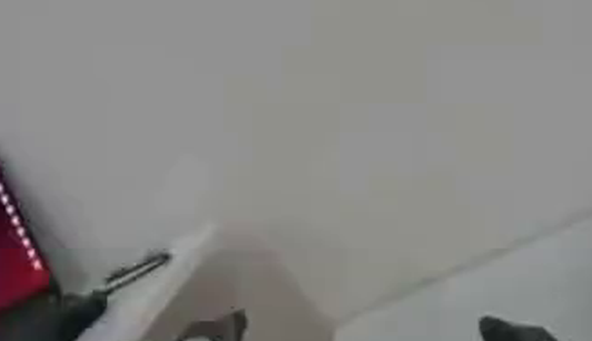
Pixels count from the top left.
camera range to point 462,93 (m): 0.680
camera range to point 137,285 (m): 0.672
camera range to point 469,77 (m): 0.673
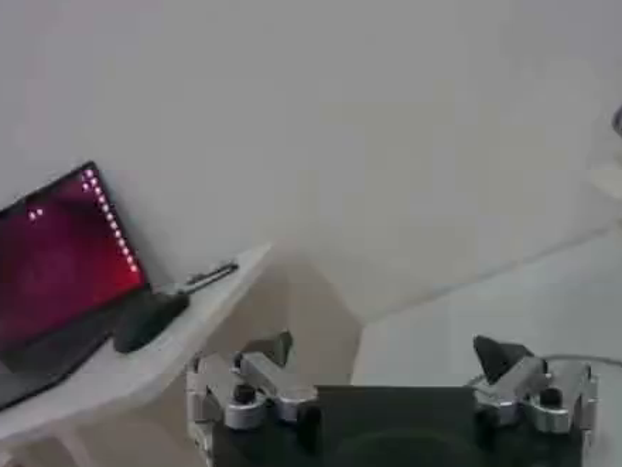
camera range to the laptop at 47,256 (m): 0.905
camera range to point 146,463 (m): 1.036
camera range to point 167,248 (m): 0.863
